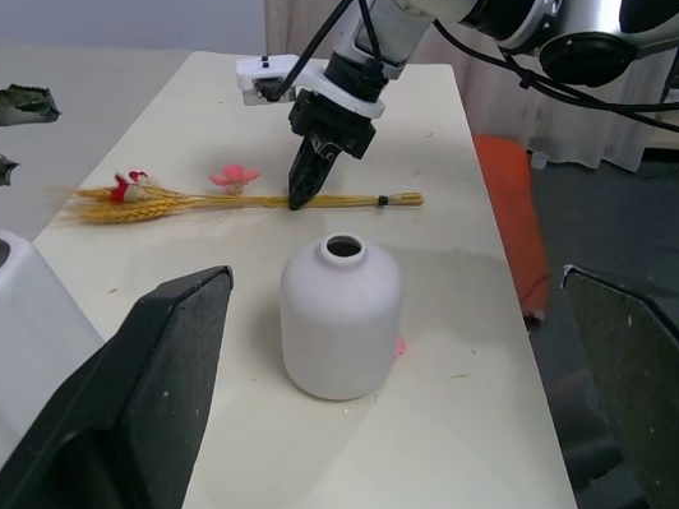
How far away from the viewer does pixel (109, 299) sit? 36cm
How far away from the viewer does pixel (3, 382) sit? 19cm
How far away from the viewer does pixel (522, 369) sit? 31cm
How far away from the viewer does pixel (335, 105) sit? 39cm
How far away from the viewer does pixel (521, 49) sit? 36cm
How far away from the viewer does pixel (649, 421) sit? 7cm
